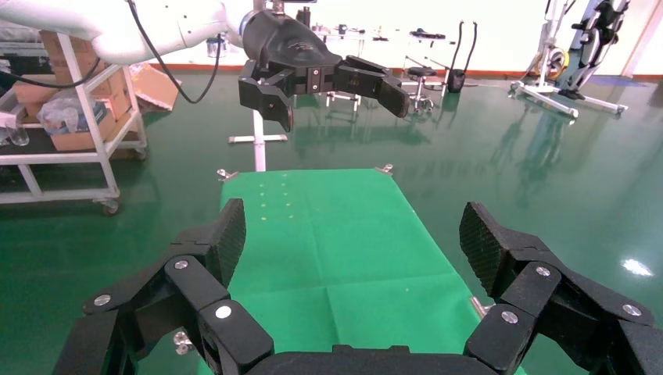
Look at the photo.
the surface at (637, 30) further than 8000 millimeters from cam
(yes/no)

No

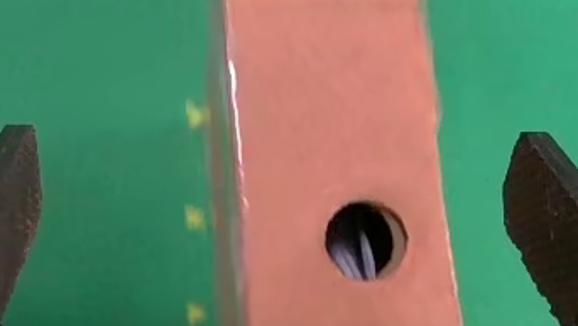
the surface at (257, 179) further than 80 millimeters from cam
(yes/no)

Yes

